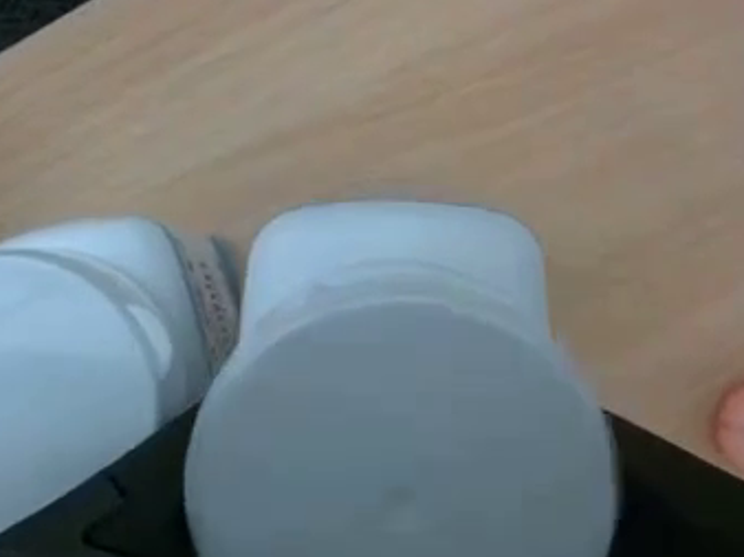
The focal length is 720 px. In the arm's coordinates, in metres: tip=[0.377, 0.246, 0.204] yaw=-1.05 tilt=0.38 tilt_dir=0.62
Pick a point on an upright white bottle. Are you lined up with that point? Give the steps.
Upright white bottle: pixel (399, 459)
Where the gripper would land: (383, 413)
Offset right in the picture ≈ 0.000 m
Offset up in the picture ≈ 0.001 m
Picture right, in the arm's axes = (cos(yaw), sin(yaw)) = (cos(-1.05), sin(-1.05)) = (0.498, -0.867)
Picture up, in the arm's axes = (-sin(yaw), cos(yaw)) = (0.867, 0.498)
Move = offset right × picture right + offset up × picture up = 0.000 × (0.498, -0.867) + 0.001 × (0.867, 0.498) = (0.001, 0.000) m
New position = tip + move = (0.377, 0.246) + (0.001, 0.000) = (0.378, 0.246) m
Distance to move = √(0.001² + 0.000²) = 0.001 m
Lined up (within 0.02 m)? 0.001 < 0.02, so yes
